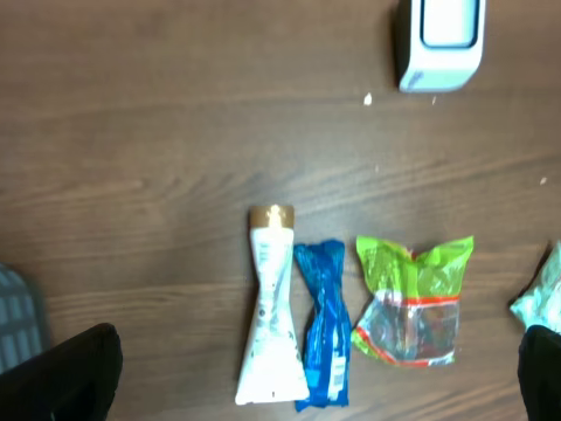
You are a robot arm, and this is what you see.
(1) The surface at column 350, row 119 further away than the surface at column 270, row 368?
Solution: yep
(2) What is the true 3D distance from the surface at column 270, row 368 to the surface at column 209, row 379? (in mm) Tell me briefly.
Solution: Just about 75 mm.
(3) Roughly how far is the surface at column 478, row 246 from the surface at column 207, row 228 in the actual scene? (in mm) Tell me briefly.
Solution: I get 337 mm.
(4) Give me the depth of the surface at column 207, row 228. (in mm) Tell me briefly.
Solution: About 448 mm from the camera.
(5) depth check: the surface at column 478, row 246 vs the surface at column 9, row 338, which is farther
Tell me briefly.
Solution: Farther: the surface at column 478, row 246
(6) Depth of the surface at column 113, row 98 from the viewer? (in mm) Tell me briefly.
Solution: Roughly 459 mm.
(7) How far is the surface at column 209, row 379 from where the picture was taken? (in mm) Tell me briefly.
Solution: About 430 mm.
